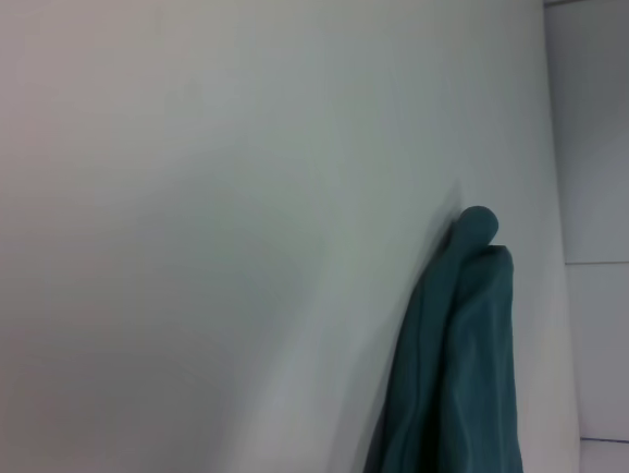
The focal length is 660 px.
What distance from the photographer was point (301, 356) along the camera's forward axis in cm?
17.9

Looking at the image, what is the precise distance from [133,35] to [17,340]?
0.06 meters

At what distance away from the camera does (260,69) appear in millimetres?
165

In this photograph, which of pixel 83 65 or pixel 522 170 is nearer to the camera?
pixel 83 65

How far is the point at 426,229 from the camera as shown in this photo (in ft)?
1.01

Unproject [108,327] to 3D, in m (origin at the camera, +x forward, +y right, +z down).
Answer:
(0.111, -0.035, 0.015)

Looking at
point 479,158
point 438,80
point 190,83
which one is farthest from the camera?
point 479,158

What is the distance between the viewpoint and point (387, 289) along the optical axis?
0.827 feet

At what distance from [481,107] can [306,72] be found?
0.951 ft

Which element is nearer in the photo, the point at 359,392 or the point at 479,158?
the point at 359,392

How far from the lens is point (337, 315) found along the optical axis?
0.20 meters

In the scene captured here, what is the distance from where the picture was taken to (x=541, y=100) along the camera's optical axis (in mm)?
806

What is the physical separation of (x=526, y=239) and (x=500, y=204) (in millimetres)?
153

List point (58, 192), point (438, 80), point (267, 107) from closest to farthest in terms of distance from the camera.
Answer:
point (58, 192)
point (267, 107)
point (438, 80)

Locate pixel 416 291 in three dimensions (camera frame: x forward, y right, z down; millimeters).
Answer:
(280, 43, 23)

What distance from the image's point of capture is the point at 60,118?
103 mm

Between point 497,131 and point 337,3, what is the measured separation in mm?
324

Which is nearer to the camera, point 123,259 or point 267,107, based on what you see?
point 123,259

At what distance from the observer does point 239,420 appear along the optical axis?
0.15m

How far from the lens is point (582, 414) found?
47.24 inches

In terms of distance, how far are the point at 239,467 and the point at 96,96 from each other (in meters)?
0.09

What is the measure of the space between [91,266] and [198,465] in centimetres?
5.0

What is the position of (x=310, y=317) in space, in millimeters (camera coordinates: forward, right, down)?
(186, -1, 23)
